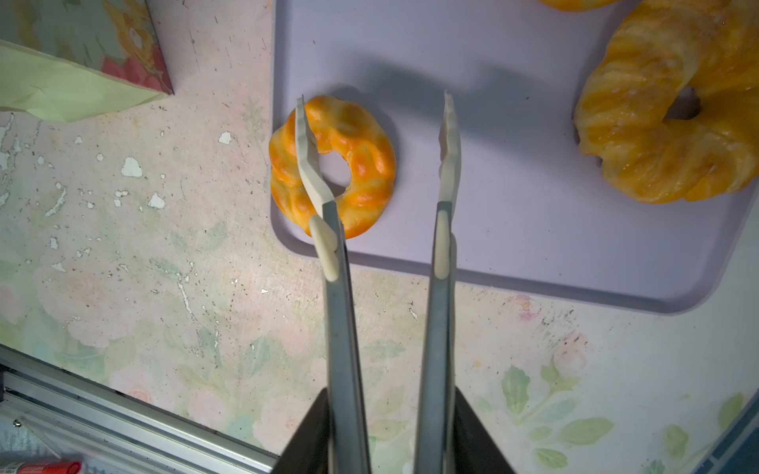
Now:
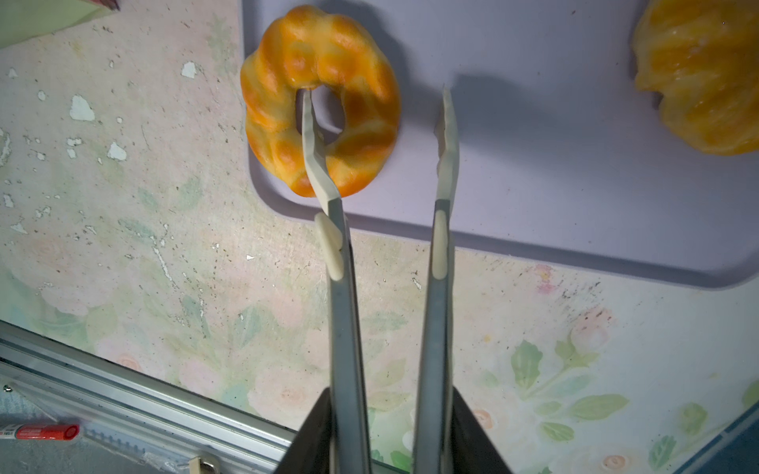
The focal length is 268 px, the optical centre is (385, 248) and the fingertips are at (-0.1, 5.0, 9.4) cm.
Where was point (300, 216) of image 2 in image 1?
[311, 254]
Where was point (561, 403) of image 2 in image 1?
[552, 428]
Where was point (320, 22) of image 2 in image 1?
[333, 106]
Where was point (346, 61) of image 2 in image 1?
[354, 134]
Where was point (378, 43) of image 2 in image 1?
[379, 122]
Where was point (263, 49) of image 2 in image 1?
[288, 125]
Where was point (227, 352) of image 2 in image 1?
[237, 382]
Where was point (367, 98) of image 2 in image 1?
[369, 161]
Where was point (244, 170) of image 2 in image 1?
[265, 216]
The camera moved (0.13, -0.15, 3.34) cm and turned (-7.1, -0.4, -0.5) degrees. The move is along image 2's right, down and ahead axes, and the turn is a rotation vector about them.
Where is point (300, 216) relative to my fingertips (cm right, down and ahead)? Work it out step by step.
Match in image 1: (311, 254)
Lens distortion: small
Corrected for the turn = (311, 254) rotated by (7.1, 0.4, 0.5) degrees = (313, 220)
Shift in x = 313 - 300 = 13 px
Pixels from centre = 313 - 385 = -72 px
Depth = (focal length * move right - pixels from centre * move ahead) / shift = (268 * 0.13 - (-72) * 3.34) / 13 = (34.84 - (-240.48)) / 13 = 275.32 / 13 = 21.2 cm
Right of the camera ≈ -6.8 cm
Down from the camera ≈ -2.4 cm
From the fingertips = (right, down, depth) - fingertips = (-6.8, -2.4, 21.2) - (-0.1, 5.0, 9.4) = (-6.7, -7.4, 11.8) cm
Is that point where the fingertips would close? no
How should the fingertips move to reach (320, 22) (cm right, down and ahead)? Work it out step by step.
Match in image 1: (333, 106)
Lens distortion: small
Corrected for the turn = (333, 106) rotated by (7.1, 0.4, 0.5) degrees = (332, 60)
Shift in y = 60 - 22 = 38 px
Pixels from centre = 60 - 248 = -188 px
Depth = (focal length * move down - pixels from centre * move ahead) / shift = (268 * (-0.15) - (-188) * 3.34) / 38 = (-40.2 - (-627.92)) / 38 = 587.72 / 38 = 15.5 cm
Right of the camera ≈ -3.8 cm
Down from the camera ≈ -12.3 cm
From the fingertips = (right, down, depth) - fingertips = (-3.8, -12.3, 15.5) - (-0.1, 5.0, 9.4) = (-3.7, -17.3, 6.1) cm
Is that point where the fingertips would close? no
